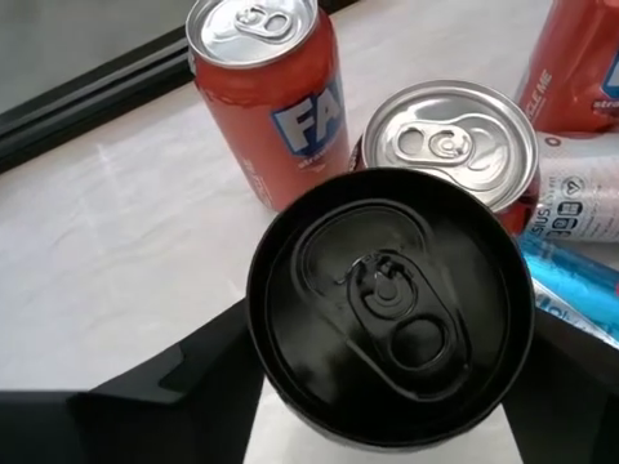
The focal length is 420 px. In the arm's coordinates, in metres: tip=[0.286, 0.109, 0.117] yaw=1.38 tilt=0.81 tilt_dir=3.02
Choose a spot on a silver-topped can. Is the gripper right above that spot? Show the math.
Silver-topped can: pixel (454, 134)
Where the gripper would land: (367, 308)
Offset right in the picture ≈ 0.032 m
Offset up in the picture ≈ 0.058 m
Picture right, in the arm's axes = (cos(yaw), sin(yaw)) = (cos(1.38), sin(1.38)) = (0.190, 0.982)
Picture up, in the arm's axes = (-sin(yaw), cos(yaw)) = (-0.982, 0.190)
Move = offset right * picture right + offset up * picture up = 0.032 * (0.190, 0.982) + 0.058 * (-0.982, 0.190) = (-0.051, 0.042) m
New position = tip + move = (0.286, 0.109) + (-0.051, 0.042) = (0.235, 0.151) m
Length of the move = sqrt((-0.051)^2 + 0.042^2) = 0.066 m
Lined up (within 0.02 m)? 0.066 >= 0.02, so no
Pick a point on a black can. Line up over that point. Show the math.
Black can: pixel (390, 303)
Where the gripper would land: (367, 308)
Offset right in the picture ≈ 0.004 m
Offset up in the picture ≈ -0.006 m
Picture right, in the arm's axes = (cos(yaw), sin(yaw)) = (cos(1.38), sin(1.38)) = (0.190, 0.982)
Picture up, in the arm's axes = (-sin(yaw), cos(yaw)) = (-0.982, 0.190)
Move = offset right * picture right + offset up * picture up = 0.004 * (0.190, 0.982) + (-0.006) * (-0.982, 0.190) = (0.007, 0.003) m
New position = tip + move = (0.286, 0.109) + (0.007, 0.003) = (0.293, 0.112) m
Length of the move = sqrt(0.007^2 + 0.003^2) = 0.008 m
Lined up before moving (within 0.02 m)? 0.008 < 0.02, so yes
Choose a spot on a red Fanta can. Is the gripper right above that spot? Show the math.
Red Fanta can: pixel (267, 96)
Where the gripper would land: (367, 308)
Offset right in the picture ≈ -0.037 m
Offset up in the picture ≈ 0.095 m
Picture right, in the arm's axes = (cos(yaw), sin(yaw)) = (cos(1.38), sin(1.38)) = (0.190, 0.982)
Picture up, in the arm's axes = (-sin(yaw), cos(yaw)) = (-0.982, 0.190)
Move = offset right * picture right + offset up * picture up = -0.037 * (0.190, 0.982) + 0.095 * (-0.982, 0.190) = (-0.100, -0.018) m
New position = tip + move = (0.286, 0.109) + (-0.100, -0.018) = (0.186, 0.091) m
Length of the move = sqrt((-0.100)^2 + (-0.018)^2) = 0.102 m
Lined up (within 0.02 m)? 0.102 >= 0.02, so no
